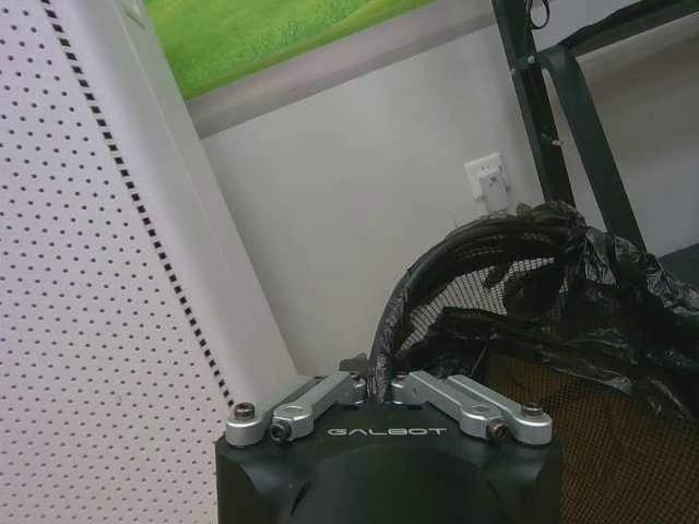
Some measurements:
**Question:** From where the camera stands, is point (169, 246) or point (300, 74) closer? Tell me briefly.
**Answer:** Point (169, 246), I think.

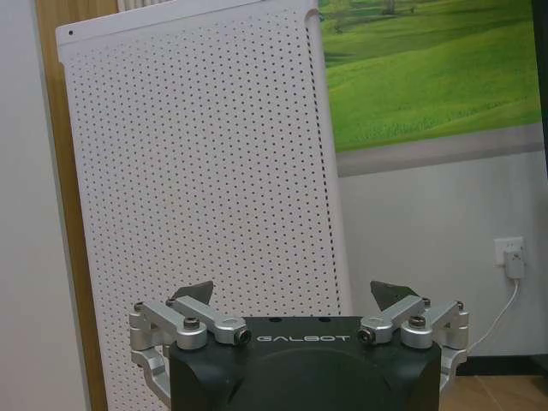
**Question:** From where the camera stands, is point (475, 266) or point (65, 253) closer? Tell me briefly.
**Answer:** Point (65, 253), I think.

